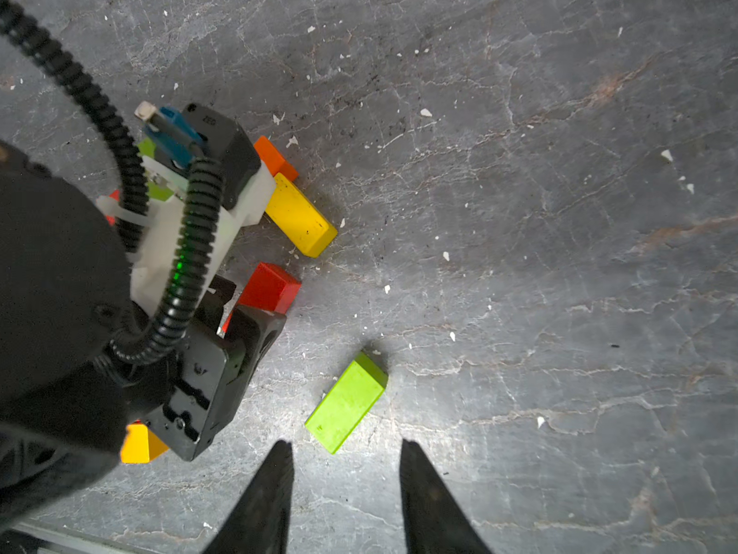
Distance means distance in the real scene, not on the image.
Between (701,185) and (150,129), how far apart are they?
32.3cm

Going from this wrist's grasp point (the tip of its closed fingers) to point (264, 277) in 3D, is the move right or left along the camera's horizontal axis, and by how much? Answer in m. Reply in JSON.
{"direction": "left", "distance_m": 0.075}

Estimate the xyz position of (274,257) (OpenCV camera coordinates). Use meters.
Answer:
(-0.083, -0.015, 0.264)

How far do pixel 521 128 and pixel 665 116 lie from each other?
3.45 inches

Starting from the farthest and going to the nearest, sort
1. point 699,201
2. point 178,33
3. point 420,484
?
1. point 178,33
2. point 699,201
3. point 420,484

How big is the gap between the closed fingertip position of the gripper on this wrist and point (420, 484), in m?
0.03

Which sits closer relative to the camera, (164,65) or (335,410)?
(335,410)

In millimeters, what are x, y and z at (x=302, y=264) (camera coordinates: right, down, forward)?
(-57, -10, 259)

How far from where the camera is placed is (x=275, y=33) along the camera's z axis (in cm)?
26.7

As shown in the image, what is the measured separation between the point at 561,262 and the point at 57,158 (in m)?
0.48

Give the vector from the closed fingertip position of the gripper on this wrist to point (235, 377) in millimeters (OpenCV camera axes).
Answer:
(-67, 0, 68)

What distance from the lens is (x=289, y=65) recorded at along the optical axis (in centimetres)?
26.5

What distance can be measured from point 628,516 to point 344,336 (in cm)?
22.2

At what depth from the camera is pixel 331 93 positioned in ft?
0.85

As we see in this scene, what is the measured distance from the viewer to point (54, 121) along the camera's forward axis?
30.8 centimetres

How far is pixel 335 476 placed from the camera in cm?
25.0

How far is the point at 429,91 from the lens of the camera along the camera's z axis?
245mm

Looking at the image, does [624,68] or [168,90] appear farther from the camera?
[168,90]

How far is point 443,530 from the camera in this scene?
0.204 ft

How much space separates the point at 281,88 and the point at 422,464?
0.28m

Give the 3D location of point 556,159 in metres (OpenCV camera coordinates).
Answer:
(0.132, -0.078, 0.229)

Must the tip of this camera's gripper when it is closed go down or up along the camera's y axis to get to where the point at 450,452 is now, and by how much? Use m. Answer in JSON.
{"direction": "down", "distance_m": 0.072}

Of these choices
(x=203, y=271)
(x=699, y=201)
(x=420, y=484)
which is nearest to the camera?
(x=420, y=484)

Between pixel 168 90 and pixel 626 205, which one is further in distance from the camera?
pixel 168 90

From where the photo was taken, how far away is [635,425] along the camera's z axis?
0.22 meters

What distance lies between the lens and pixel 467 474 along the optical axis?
0.23 meters
